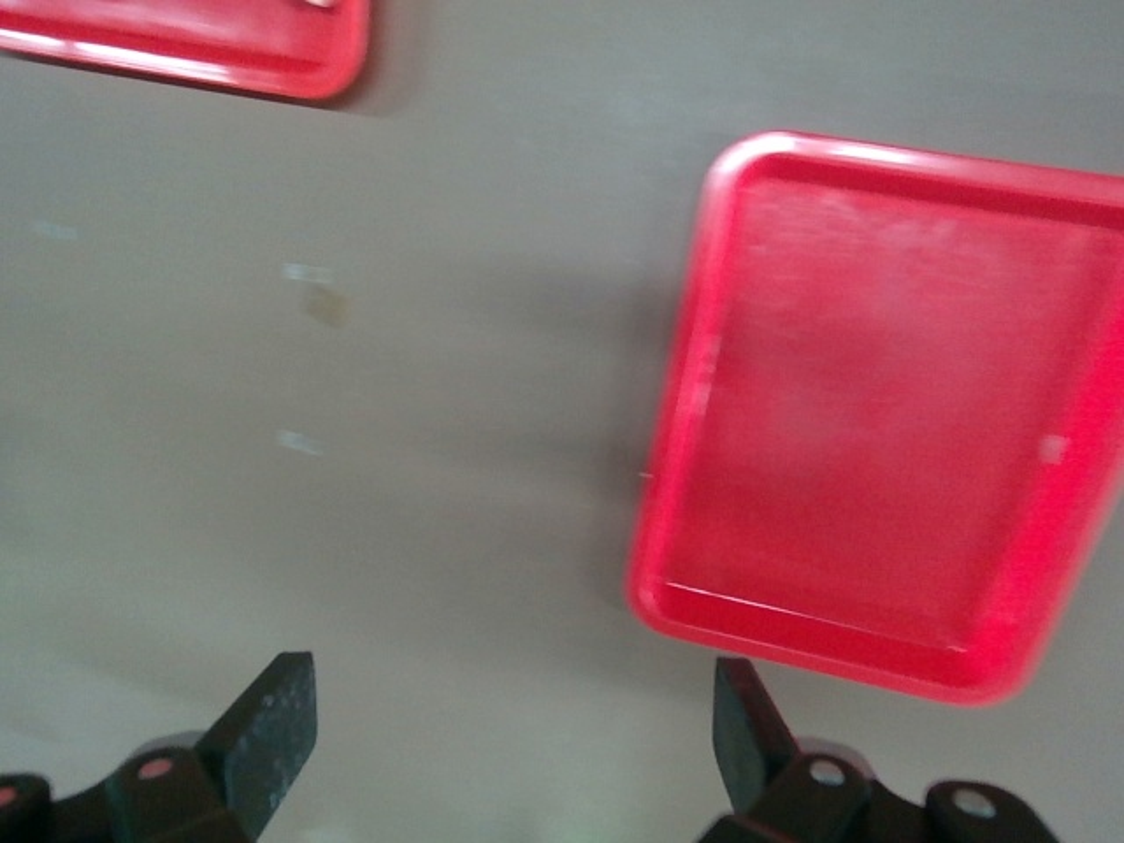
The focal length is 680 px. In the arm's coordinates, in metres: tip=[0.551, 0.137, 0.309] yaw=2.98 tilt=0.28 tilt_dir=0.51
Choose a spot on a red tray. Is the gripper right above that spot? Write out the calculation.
Red tray: pixel (891, 420)
Going straight down, the gripper lands at: (647, 381)
Offset right in the picture ≈ 0.156 m
Offset up in the picture ≈ -0.020 m
Picture right, in the arm's axes = (cos(yaw), sin(yaw)) = (cos(2.98), sin(2.98)) = (-0.987, 0.161)
Picture up, in the arm's axes = (-sin(yaw), cos(yaw)) = (-0.161, -0.987)
Move = offset right × picture right + offset up × picture up = 0.156 × (-0.987, 0.161) + (-0.020) × (-0.161, -0.987) = (-0.151, 0.045) m
New position = tip + move = (0.551, 0.137) + (-0.151, 0.045) = (0.400, 0.182) m
Distance to move = √((-0.151)² + 0.045²) = 0.158 m
Lined up (within 0.02 m)? 0.158 ≥ 0.02, so no
